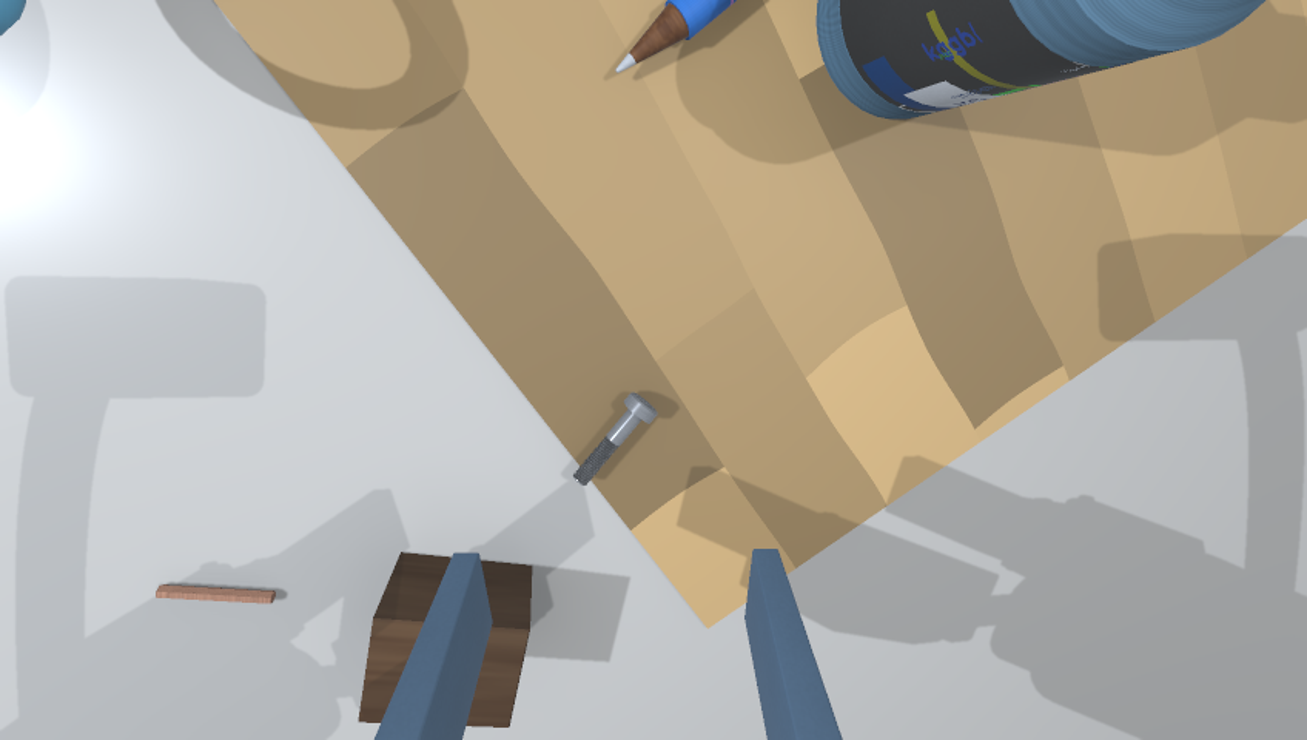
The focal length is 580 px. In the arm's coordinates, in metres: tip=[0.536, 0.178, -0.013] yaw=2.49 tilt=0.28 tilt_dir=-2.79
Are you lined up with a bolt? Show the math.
Bolt: at (615, 437)
Spot straight below the gripper: (593, 463)
Error right in the image ≈ 0.007 m
Error up in the image ≈ 0.013 m
Image right, in the arm's axes = (cos(yaw), sin(yaw)) = (cos(2.49), sin(2.49)) = (-0.795, 0.606)
Image up, in the arm's axes = (-sin(yaw), cos(yaw)) = (-0.606, -0.795)
Move = error right × image right + error up × image up = 0.007 × (-0.795, 0.606) + 0.013 × (-0.606, -0.795) = (-0.013, -0.006) m
New position = tip + move = (0.536, 0.178) + (-0.013, -0.006) = (0.523, 0.172) m
Length of the move = √((-0.013)² + (-0.006)²) = 0.014 m
Lined up (within 0.02 m)? 0.014 < 0.02, so yes
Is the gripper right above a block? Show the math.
Block: at (409, 617)
Spot straight below the gripper: (593, 463)
Error right in the image ≈ -0.057 m
Error up in the image ≈ -0.029 m
Image right, in the arm's axes = (cos(yaw), sin(yaw)) = (cos(2.49), sin(2.49)) = (-0.795, 0.606)
Image up, in the arm's axes = (-sin(yaw), cos(yaw)) = (-0.606, -0.795)
Move = error right × image right + error up × image up = -0.057 × (-0.795, 0.606) + (-0.029) × (-0.606, -0.795) = (0.063, -0.011) m
New position = tip + move = (0.536, 0.178) + (0.063, -0.011) = (0.599, 0.167) m
Length of the move = √(0.063² + (-0.011)²) = 0.064 m
Lined up (within 0.02 m)? 0.064 ≥ 0.02, so no
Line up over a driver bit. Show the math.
Driver bit: at (215, 594)
Spot straight below the gripper: (593, 463)
Error right in the image ≈ -0.122 m
Error up in the image ≈ -0.034 m
Image right, in the arm's axes = (cos(yaw), sin(yaw)) = (cos(2.49), sin(2.49)) = (-0.795, 0.606)
Image up, in the arm's axes = (-sin(yaw), cos(yaw)) = (-0.606, -0.795)
Move = error right × image right + error up × image up = -0.122 × (-0.795, 0.606) + (-0.034) × (-0.606, -0.795) = (0.118, -0.047) m
New position = tip + move = (0.536, 0.178) + (0.118, -0.047) = (0.654, 0.131) m
Length of the move = √(0.118² + (-0.047)²) = 0.127 m
Lined up to begin with (within 0.02 m)? 0.127 ≥ 0.02, so no
